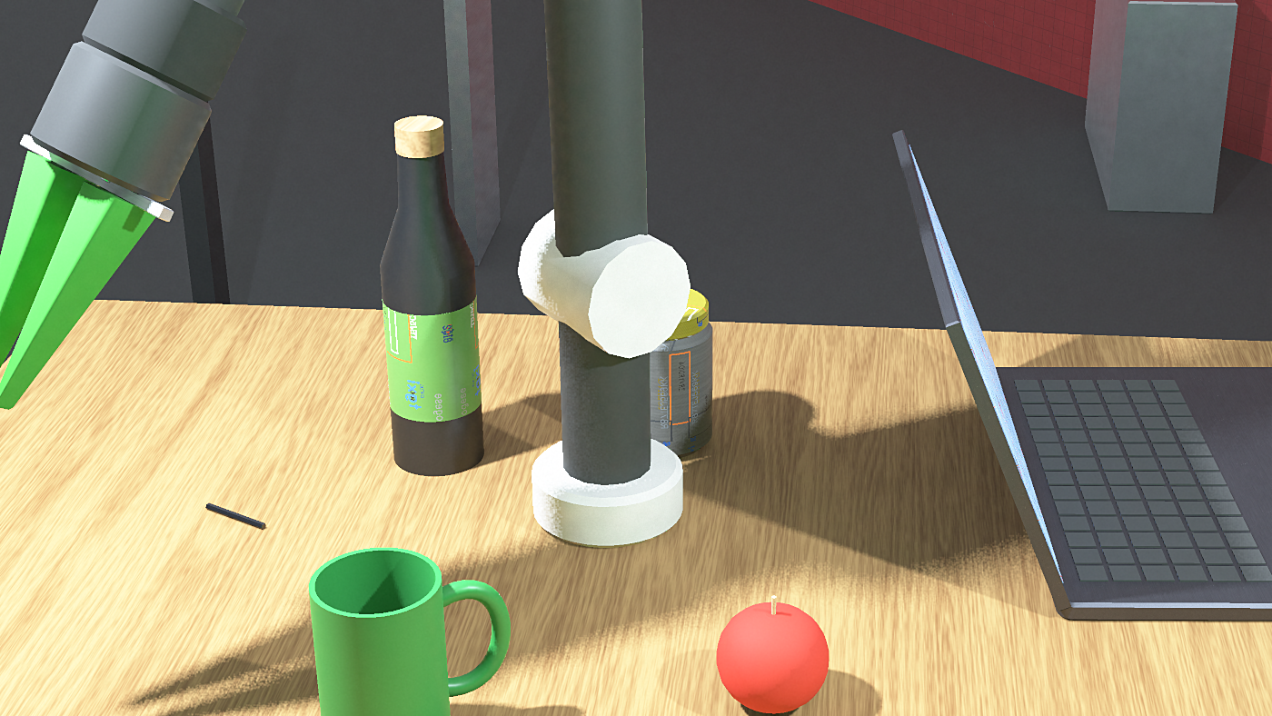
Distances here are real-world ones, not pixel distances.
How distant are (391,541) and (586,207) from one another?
0.249m

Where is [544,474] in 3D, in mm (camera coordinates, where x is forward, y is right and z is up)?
(1219, -56, -72)

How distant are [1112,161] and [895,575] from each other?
2.980m

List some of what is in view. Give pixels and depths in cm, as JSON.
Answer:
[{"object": "mug", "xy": [395, 642], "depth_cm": 97.2}, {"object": "laptop", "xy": [1123, 467], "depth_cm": 126.4}]

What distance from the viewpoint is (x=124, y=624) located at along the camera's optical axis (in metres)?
1.137

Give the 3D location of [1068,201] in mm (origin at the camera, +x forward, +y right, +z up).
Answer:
(4092, 894, 324)

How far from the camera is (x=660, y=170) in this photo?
14.073ft

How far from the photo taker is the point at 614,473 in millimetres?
1204

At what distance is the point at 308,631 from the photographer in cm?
112.8

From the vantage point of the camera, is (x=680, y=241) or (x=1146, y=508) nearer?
(x=1146, y=508)

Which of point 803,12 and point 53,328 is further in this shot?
point 803,12

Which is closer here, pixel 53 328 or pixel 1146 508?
pixel 53 328

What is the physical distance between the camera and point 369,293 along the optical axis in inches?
145.77

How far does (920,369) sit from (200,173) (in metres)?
2.055

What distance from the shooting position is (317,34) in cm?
526.6

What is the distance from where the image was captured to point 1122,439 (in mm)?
1299

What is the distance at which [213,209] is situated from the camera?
10.866 ft

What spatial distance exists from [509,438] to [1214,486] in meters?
0.459
